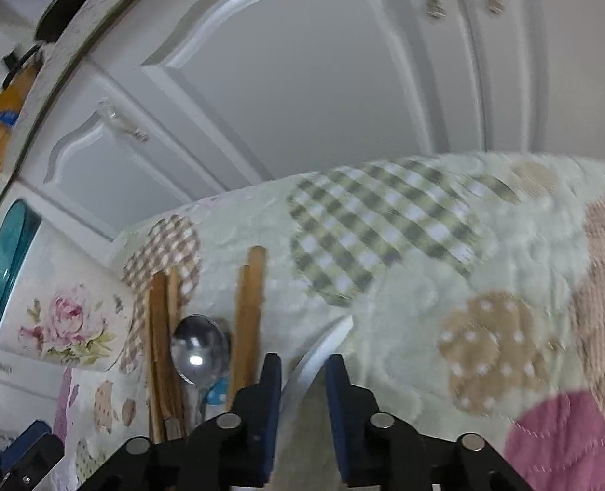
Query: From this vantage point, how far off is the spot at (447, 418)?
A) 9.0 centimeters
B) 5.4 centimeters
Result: A
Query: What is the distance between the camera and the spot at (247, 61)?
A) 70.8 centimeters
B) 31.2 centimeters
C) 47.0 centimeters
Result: B
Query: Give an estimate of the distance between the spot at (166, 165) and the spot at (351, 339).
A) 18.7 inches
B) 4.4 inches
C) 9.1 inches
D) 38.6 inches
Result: A
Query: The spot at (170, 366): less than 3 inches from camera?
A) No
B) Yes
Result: A
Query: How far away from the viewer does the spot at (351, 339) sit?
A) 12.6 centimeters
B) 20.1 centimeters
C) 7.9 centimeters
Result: A
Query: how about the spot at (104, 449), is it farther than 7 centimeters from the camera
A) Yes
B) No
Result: A
